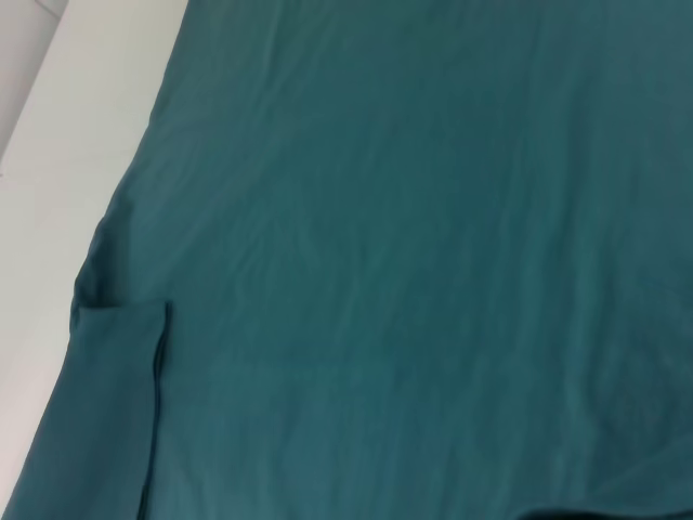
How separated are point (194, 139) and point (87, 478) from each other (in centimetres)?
26.3

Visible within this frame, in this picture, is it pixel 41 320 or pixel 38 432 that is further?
pixel 41 320

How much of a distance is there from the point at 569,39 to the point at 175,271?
0.298 m

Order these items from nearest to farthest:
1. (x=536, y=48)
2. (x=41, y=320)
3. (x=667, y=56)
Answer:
(x=667, y=56)
(x=536, y=48)
(x=41, y=320)

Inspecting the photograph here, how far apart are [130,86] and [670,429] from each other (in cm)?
56.5

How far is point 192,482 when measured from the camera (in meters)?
0.382

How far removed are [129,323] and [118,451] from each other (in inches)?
3.48

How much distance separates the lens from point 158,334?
447 millimetres

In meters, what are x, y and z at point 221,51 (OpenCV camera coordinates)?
(-0.112, -0.179, 0.561)

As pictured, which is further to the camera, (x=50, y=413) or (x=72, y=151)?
(x=72, y=151)

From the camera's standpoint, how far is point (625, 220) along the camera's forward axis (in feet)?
0.954

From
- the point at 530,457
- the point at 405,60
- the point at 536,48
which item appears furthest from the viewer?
the point at 405,60

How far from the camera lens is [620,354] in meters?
0.269

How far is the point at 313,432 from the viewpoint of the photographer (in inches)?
13.59

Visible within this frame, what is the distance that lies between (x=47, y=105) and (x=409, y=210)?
1.810 ft

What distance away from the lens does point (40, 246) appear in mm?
615

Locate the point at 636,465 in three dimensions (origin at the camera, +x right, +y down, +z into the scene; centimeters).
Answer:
(10.6, 7.6, 24.9)

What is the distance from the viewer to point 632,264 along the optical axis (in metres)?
0.281

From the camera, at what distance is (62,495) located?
0.430 metres

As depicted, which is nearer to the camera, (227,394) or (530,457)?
(530,457)

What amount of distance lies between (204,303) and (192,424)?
0.080 m

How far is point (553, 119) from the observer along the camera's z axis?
335 millimetres

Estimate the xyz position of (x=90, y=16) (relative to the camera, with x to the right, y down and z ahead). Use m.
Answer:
(-0.306, -0.287, 0.772)
